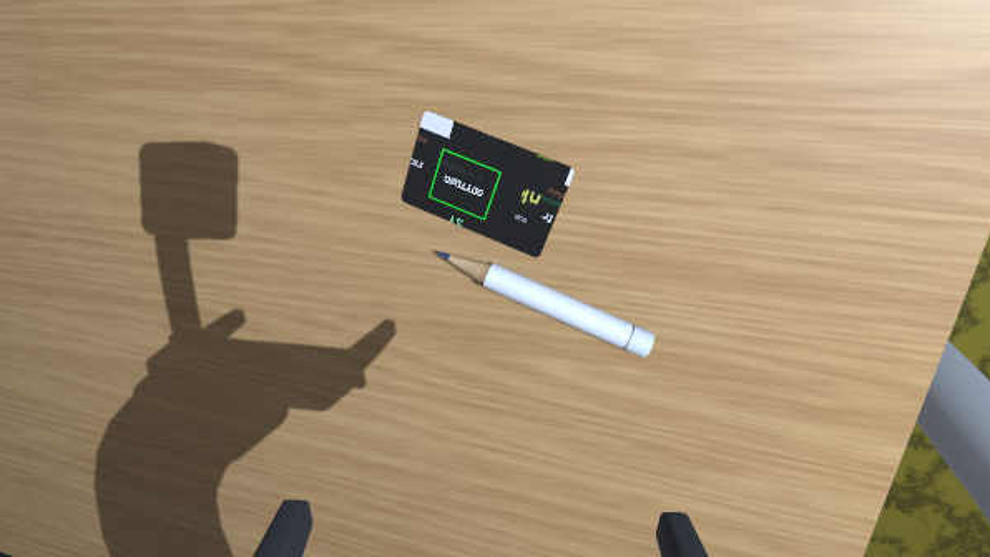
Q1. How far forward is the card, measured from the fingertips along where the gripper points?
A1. Around 20.3cm to go.

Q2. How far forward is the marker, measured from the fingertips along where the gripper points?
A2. Around 17.2cm to go.

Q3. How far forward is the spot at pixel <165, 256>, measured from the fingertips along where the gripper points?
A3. Around 25.4cm to go.

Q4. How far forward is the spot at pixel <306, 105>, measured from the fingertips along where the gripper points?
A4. Around 23.5cm to go.

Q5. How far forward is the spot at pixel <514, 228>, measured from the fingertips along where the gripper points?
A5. Around 19.6cm to go.

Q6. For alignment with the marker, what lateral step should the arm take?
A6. Maybe 3.7cm to the right.

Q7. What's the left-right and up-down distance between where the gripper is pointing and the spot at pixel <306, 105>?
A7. 10.5cm to the left and 3.0cm up to line up with the spot at pixel <306, 105>.

